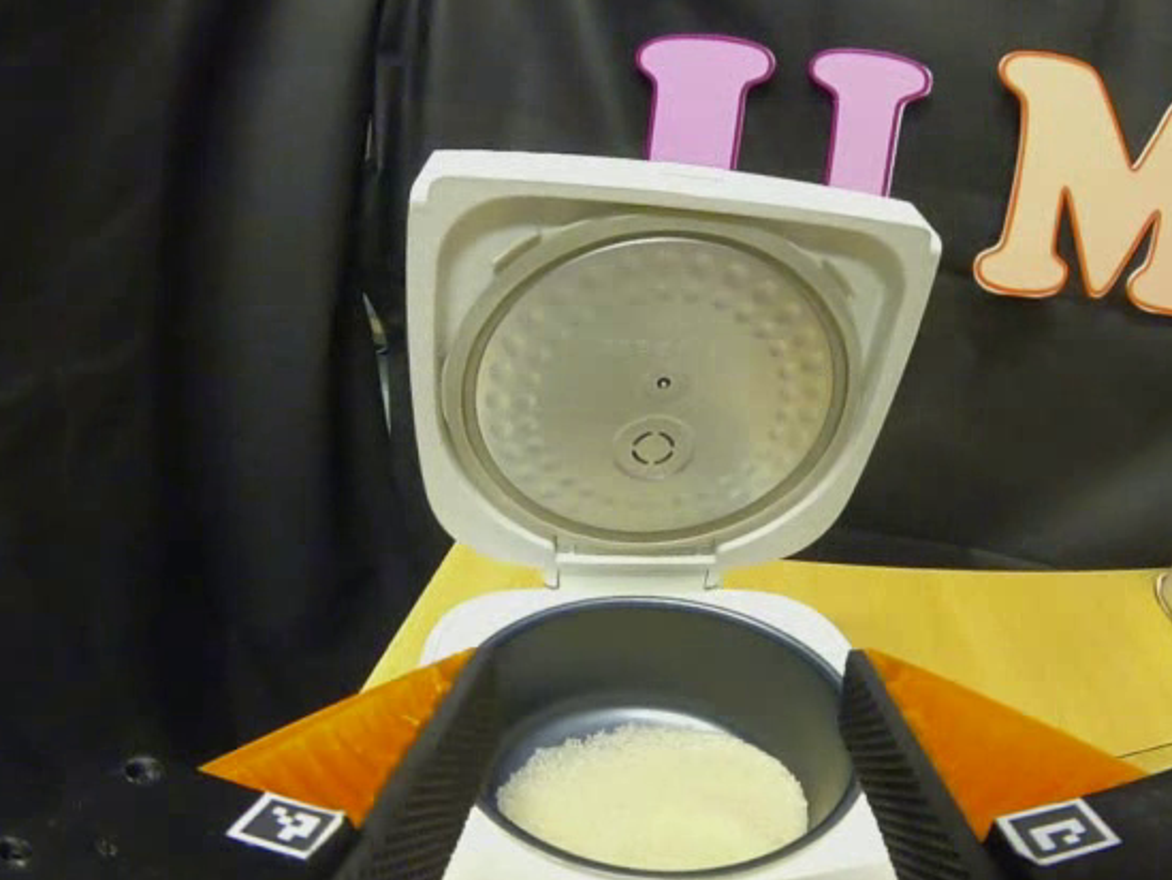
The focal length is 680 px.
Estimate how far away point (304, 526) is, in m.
0.63
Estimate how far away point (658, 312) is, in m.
0.28
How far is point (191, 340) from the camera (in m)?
0.49
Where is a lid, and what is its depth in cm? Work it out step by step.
Position in the image: (667, 310)
Edges: (411, 355), (889, 399)
Apparent size = √((889 − 411)² + (399 − 355)²) = 480 px
True size ≈ 21.9 cm
Depth = focal length × true size / apparent size = 680 × 21.9 / 480 = 31.0 cm
